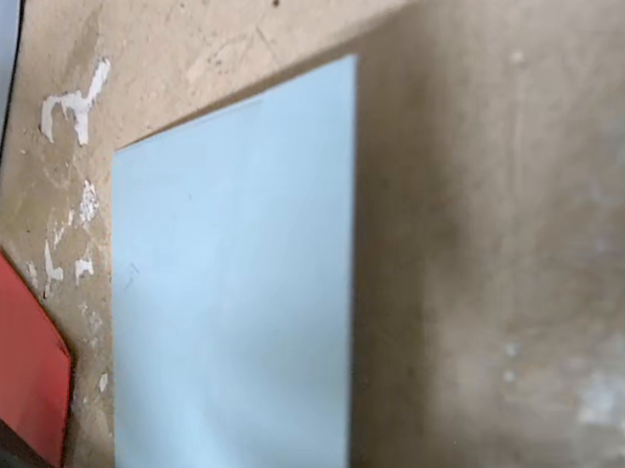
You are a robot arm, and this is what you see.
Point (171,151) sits 14.6 cm from the camera.
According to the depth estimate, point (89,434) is 19.1 cm from the camera.
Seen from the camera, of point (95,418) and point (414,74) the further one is point (95,418).
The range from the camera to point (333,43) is 11.5 cm.
